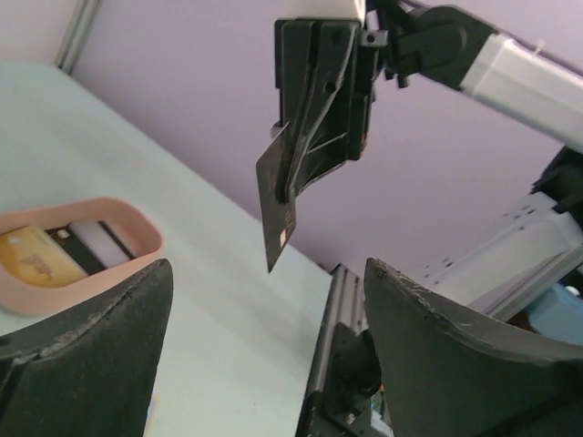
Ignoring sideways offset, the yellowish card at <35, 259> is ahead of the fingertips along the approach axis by 0.126m.
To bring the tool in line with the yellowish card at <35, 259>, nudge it left.
